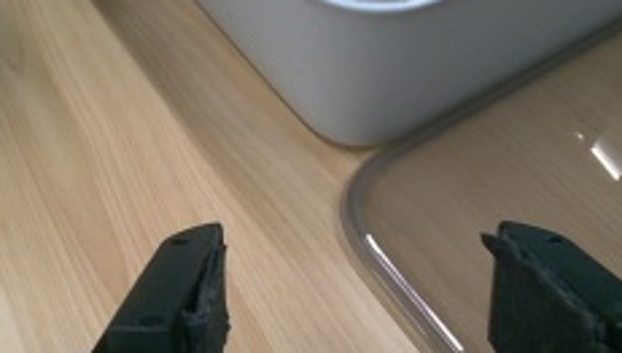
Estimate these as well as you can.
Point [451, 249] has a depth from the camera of 23 centimetres.
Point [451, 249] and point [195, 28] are 17 centimetres apart.
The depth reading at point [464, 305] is 21 centimetres.
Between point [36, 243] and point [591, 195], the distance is 23 centimetres.
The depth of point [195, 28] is 31 centimetres.
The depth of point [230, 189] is 25 centimetres.
